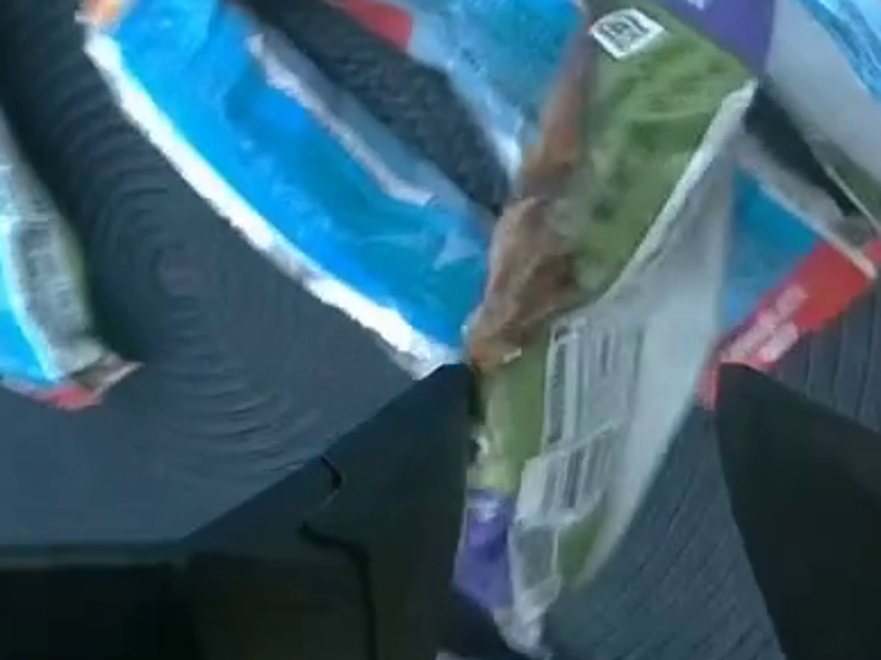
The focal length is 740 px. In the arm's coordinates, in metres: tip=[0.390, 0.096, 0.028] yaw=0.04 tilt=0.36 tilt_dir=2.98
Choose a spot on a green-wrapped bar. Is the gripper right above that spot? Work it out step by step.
Green-wrapped bar: at (613, 240)
Going straight down, the gripper lands at: (597, 391)
Offset right in the picture ~ 0.003 m
Offset up in the picture ~ 0.026 m
Picture right, in the arm's axes = (cos(yaw), sin(yaw)) = (cos(0.04), sin(0.04)) = (0.999, 0.040)
Picture up, in the arm's axes = (-sin(yaw), cos(yaw)) = (-0.040, 0.999)
Move = offset right * picture right + offset up * picture up = 0.003 * (0.999, 0.040) + 0.026 * (-0.040, 0.999) = (0.002, 0.026) m
Target = tip + move = (0.390, 0.096) + (0.002, 0.026) = (0.392, 0.122) m
Distance to move = sqrt(0.002**2 + 0.026**2) = 0.026 m
Lined up (within 0.02 m)? 0.026 >= 0.02, so no
